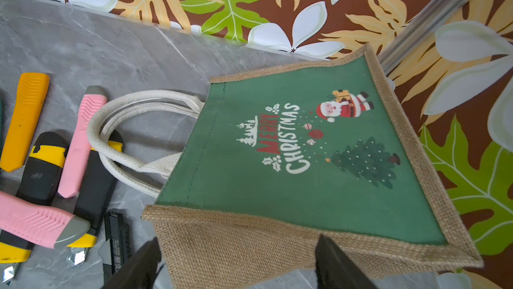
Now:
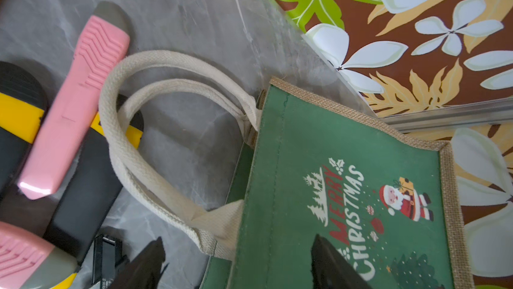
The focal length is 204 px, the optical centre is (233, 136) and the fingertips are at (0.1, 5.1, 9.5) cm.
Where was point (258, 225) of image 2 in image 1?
[188, 158]
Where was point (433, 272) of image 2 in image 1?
[383, 147]
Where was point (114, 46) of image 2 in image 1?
[96, 104]
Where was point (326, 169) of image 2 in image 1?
[262, 115]
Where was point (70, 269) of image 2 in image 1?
[85, 228]
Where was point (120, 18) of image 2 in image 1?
[98, 89]
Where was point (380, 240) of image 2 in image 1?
[318, 142]
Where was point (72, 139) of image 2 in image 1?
[82, 158]
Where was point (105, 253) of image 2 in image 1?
[112, 223]
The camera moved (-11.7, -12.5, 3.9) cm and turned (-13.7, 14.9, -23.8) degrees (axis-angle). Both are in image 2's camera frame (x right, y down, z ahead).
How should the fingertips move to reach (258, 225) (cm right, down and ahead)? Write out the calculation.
Match in image 1: (188, 158)
Lens distortion: small
Without the rotation = (188, 158) rotated by (13.7, -14.9, 23.8) degrees = (133, 75)
Shift in y = 75 - 225 = -150 px
Pixels from centre = 75 - 136 = -61 px
Depth = (focal length × move down - pixels from centre × move ahead) / shift = (204 × (-12.5) - (-61) × 3.9) / (-150) = (-2550 - (-237.9)) / (-150) = -2312.1 / (-150) = 15.4 cm
Right of the camera ≈ 1.9 cm
Down from the camera ≈ 6.3 cm
From the fingertips = (right, down, depth) - fingertips = (1.9, 6.3, 15.4) - (0.1, 5.1, 9.5) = (1.8, 1.2, 5.9) cm
Between the fingers? no
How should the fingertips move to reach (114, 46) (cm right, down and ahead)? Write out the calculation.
Match in image 1: (96, 104)
Lens distortion: small
Without the rotation = (96, 104) rotated by (13.7, -14.9, 23.8) degrees = (26, -54)
Shift in y = -54 - 46 = -100 px
Pixels from centre = -54 - 136 = -190 px
Depth = (focal length × move down - pixels from centre × move ahead) / shift = (204 × (-12.5) - (-190) × 3.9) / (-100) = (-2550 - (-741)) / (-100) = -1809 / (-100) = 18.1 cm
Right of the camera ≈ -10.6 cm
Down from the camera ≈ -7.5 cm
From the fingertips = (right, down, depth) - fingertips = (-10.6, -7.5, 18.1) - (0.1, 5.1, 9.5) = (-10.7, -12.6, 8.6) cm
Between the fingers? no
